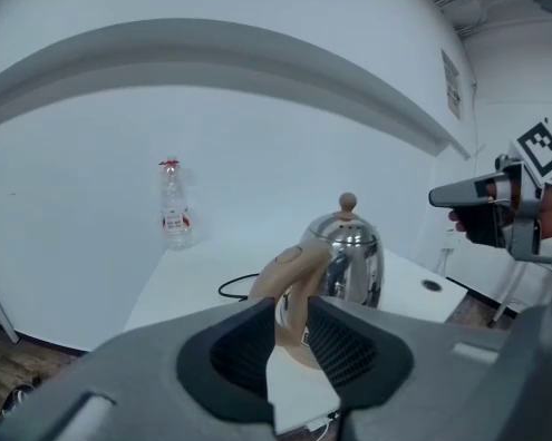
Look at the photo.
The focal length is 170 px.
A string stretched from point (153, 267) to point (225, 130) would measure 0.575m.
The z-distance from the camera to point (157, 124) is 0.463m.
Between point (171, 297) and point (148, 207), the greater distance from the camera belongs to point (148, 207).
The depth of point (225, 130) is 0.541m.
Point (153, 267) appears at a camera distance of 0.571m.
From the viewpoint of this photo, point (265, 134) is 0.585m away.
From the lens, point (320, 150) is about 0.667m away.
